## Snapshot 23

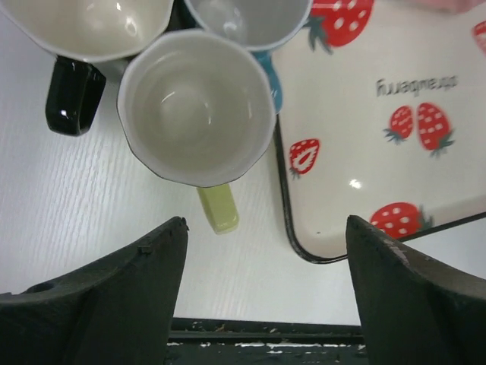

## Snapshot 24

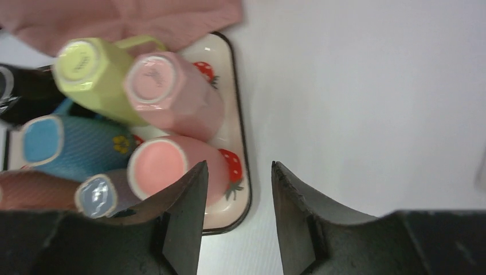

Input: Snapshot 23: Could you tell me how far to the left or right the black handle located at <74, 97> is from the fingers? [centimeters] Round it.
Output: 10 to the left
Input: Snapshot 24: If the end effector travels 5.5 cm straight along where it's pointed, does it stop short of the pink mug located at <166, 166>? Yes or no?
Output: no
